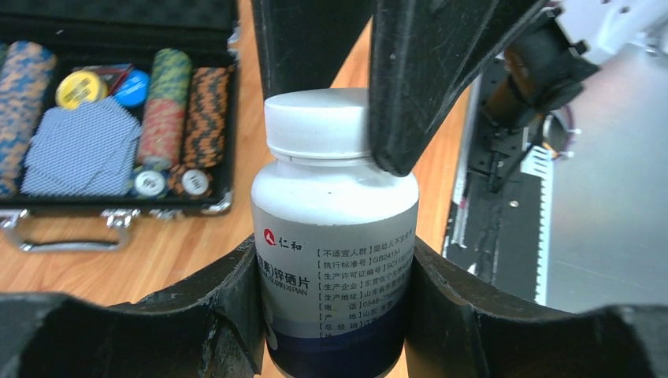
Query: How far into the scene is the spot at x=283, y=91, counting from the camera?
1: 0.101 metres
2: 0.061 metres
3: 0.168 metres
4: 0.280 metres
Result: 1: 0.101 metres
Query: the camera and the spot at x=621, y=124 less than 0.3 metres apart?
1: Yes
2: No
Result: 2: No
Query: Let me check the distance from the spot at x=73, y=243 to the spot at x=43, y=91.
1: 0.042 metres
2: 0.340 metres
3: 0.084 metres
4: 0.169 metres
Result: 4: 0.169 metres
